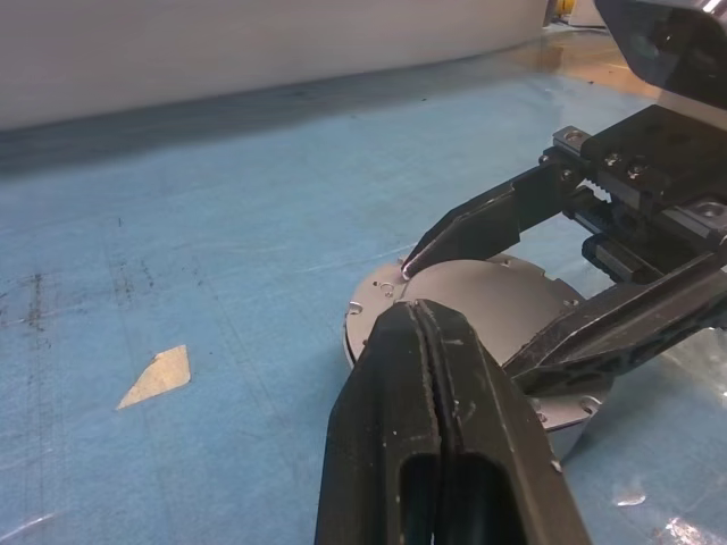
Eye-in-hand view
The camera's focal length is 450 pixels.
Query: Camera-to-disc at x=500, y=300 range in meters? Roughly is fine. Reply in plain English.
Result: I'd say 0.16 metres.
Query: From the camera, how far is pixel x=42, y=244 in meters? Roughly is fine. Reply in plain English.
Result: Roughly 0.28 metres.
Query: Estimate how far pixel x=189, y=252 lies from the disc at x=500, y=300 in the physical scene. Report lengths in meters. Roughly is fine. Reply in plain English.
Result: It's about 0.19 metres.
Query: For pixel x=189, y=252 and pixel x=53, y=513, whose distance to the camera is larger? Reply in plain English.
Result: pixel x=189, y=252
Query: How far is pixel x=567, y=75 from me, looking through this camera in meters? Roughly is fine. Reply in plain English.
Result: Its depth is about 0.62 metres.
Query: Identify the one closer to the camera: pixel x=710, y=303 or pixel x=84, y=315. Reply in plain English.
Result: Pretty sure it's pixel x=710, y=303.
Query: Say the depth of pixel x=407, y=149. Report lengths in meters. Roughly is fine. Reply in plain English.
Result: 0.40 metres, roughly.
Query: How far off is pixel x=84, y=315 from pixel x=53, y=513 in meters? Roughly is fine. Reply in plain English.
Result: roughly 0.11 metres
